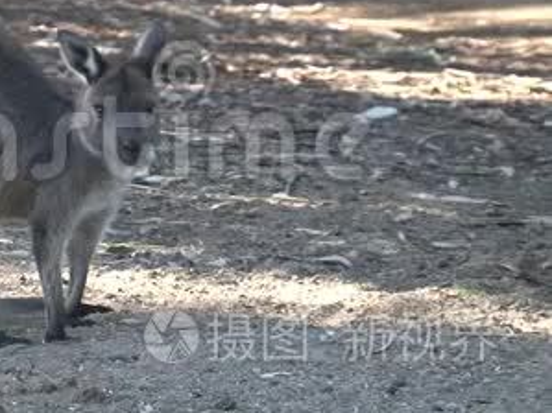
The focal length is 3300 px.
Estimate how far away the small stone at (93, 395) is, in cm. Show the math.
Edges: (76, 397), (109, 397)
True span ≈ 9.1 cm
Apparent span = 109 − 76 = 33 px
Distance = focal length × true span ÷ apparent span = 3300 × 9.1 ÷ 33 = 910.0 cm
